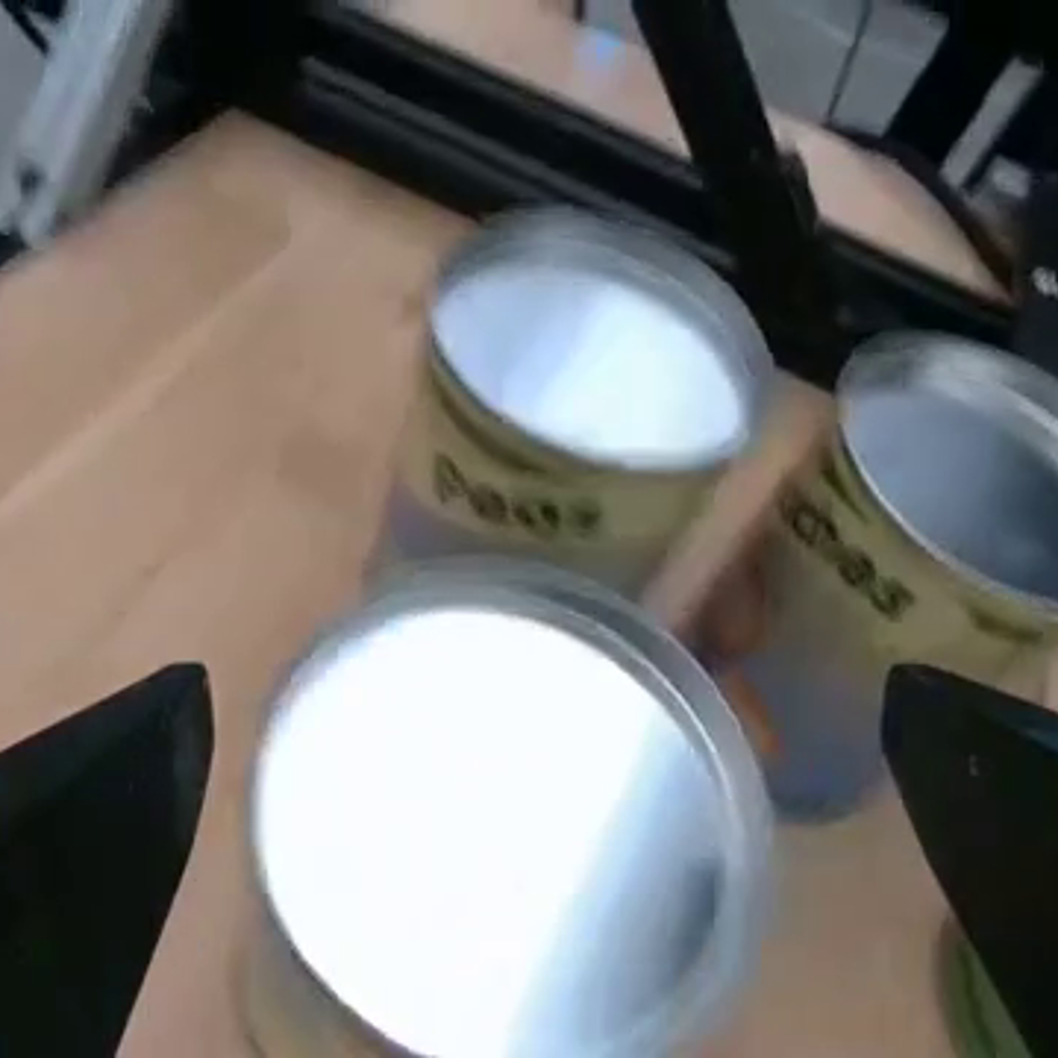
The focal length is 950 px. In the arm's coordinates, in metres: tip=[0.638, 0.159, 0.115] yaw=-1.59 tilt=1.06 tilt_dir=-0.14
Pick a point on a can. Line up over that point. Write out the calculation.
Can: pixel (515, 812)
Going straight down, the gripper lands at: (529, 756)
Gap right in the image: about -0.002 m
Gap up in the image: about -0.007 m
Image right, in the arm's axes = (cos(yaw), sin(yaw)) = (cos(-1.59), sin(-1.59)) = (-0.019, -1.000)
Image up, in the arm's axes = (-sin(yaw), cos(yaw)) = (1.000, -0.019)
Move = gap right * image right + gap up * image up = -0.002 * (-0.019, -1.000) + (-0.007) * (1.000, -0.019) = (-0.007, 0.002) m
New position = tip + move = (0.638, 0.159) + (-0.007, 0.002) = (0.631, 0.161) m
Distance to move = sqrt((-0.007)^2 + 0.002^2) = 0.007 m
Lined up already (within 0.02 m)? 0.007 < 0.02, so yes
